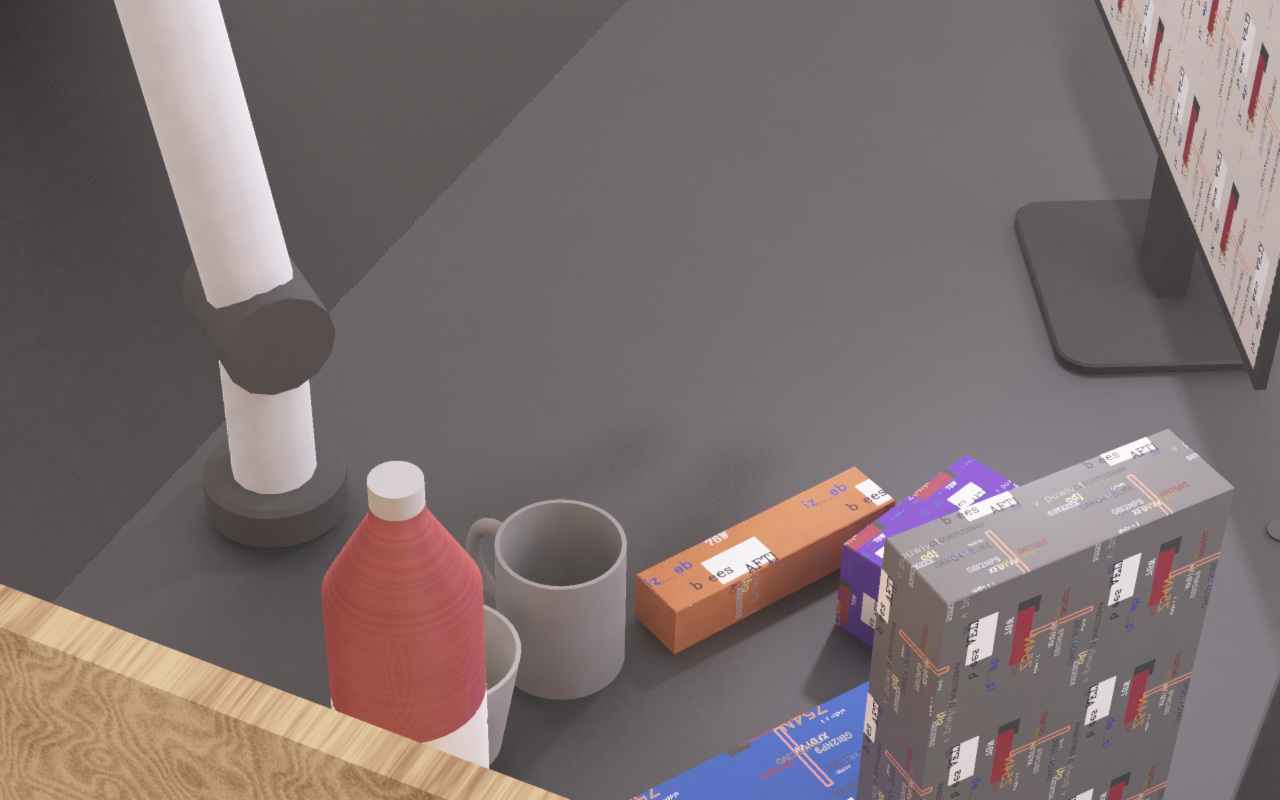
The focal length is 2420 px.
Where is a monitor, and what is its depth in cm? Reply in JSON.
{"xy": [1207, 183], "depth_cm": 172.6}
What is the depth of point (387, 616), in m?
1.283
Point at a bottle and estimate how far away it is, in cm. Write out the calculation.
Location: (408, 623)
Edge pixels: (324, 619), (483, 613)
Size in the image = √((483 - 324)² + (619 - 613)²) = 159 px
Real size ≈ 8.5 cm
Distance from the camera = focal length · real size / size in the image = 2420 · 8.5 / 159 = 129.4 cm
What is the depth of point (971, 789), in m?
1.351
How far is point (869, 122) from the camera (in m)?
2.113
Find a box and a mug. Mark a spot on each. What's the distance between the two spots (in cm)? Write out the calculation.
Box: pixel (756, 560), depth ≈ 162.2 cm
Mug: pixel (559, 618), depth ≈ 152.8 cm
Difference across the image ≈ 13.3 cm
Depth difference = 162.2 - 152.8 = 9.4 cm
Total distance = √(difference across the image² + depth difference²) = √(13.3² + 9.4²) = 16.3 cm
